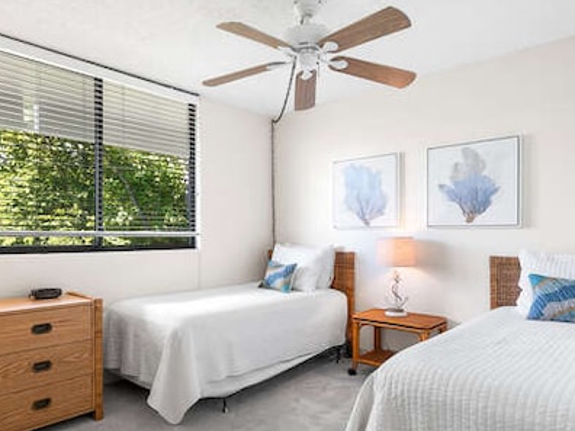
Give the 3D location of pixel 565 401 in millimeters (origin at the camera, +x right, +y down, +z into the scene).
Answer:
(826, 562, 1320)

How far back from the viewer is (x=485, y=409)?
138 cm

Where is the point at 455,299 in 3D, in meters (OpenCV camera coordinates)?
(1.31, 0.68, 3.46)

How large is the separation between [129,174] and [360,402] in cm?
255

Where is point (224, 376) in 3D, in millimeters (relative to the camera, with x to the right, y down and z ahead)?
(-408, 1033, 2609)

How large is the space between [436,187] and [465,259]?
0.60 meters

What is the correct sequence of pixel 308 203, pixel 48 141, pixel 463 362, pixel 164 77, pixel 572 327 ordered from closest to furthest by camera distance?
1. pixel 463 362
2. pixel 572 327
3. pixel 48 141
4. pixel 164 77
5. pixel 308 203

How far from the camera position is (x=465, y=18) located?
2.76 meters

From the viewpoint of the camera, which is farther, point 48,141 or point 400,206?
point 400,206

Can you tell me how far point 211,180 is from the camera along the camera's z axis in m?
3.95

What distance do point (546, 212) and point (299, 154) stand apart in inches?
87.0

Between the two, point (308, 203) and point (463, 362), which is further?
point (308, 203)

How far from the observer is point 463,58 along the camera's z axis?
338cm

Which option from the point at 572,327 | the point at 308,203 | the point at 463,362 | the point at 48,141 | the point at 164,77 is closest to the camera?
the point at 463,362

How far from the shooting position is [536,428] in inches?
50.3

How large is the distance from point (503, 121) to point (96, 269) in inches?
125

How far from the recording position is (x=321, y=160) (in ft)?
14.1

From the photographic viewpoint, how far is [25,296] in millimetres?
2598

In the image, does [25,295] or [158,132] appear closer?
[25,295]

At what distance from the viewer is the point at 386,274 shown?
3.83m

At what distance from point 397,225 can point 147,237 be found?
213 cm

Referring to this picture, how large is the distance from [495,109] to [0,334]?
3573mm

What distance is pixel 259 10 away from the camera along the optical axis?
98.3 inches
